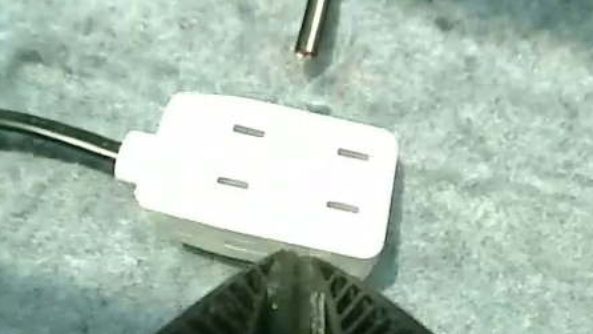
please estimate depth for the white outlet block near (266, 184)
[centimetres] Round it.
13
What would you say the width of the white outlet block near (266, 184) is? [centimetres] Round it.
4
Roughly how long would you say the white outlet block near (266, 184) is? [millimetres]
62
